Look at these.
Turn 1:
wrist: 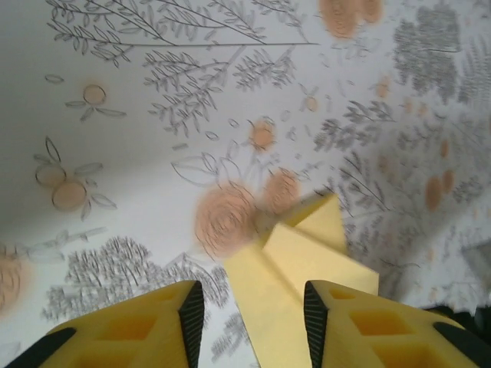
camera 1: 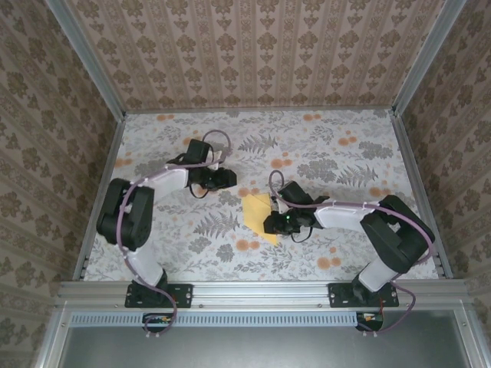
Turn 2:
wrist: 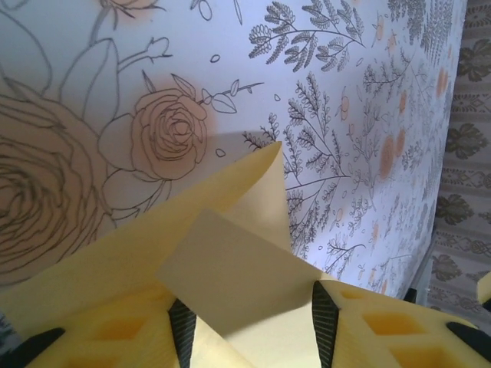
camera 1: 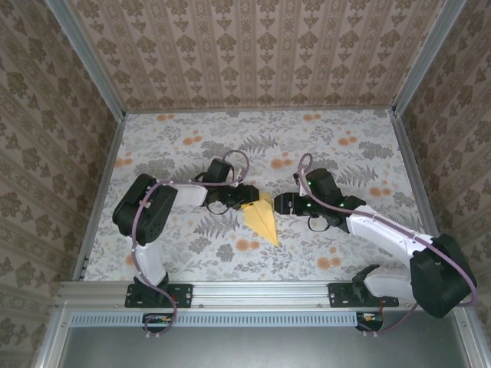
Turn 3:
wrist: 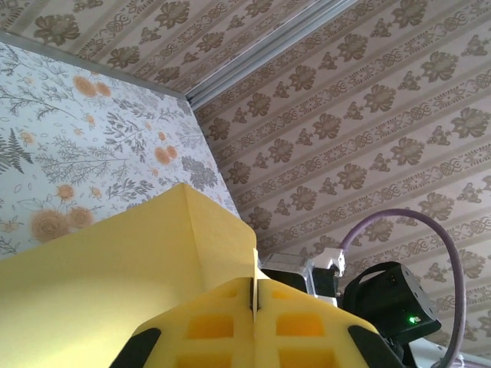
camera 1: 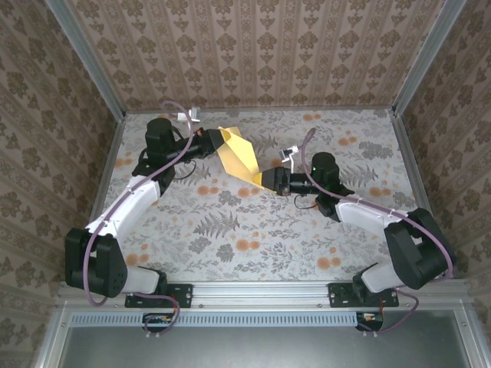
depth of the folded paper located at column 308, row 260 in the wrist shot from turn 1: 189 millimeters.
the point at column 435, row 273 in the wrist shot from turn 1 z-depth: 334 millimeters.
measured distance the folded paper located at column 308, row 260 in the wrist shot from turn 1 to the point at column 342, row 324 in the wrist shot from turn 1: 128 millimeters.
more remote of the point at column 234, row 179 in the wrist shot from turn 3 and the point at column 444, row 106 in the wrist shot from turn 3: The point at column 234, row 179 in the wrist shot from turn 3.
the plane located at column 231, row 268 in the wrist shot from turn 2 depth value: 77 millimeters.
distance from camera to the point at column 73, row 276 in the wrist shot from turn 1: 122 millimeters.
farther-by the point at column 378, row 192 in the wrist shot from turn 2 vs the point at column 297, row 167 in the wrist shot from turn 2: 111 millimeters.
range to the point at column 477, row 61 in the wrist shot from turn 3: 634 millimeters.
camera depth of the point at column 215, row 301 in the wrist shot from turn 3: 75 millimeters.
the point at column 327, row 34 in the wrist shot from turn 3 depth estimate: 739 millimeters.
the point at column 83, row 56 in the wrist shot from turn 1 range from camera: 120 millimeters.
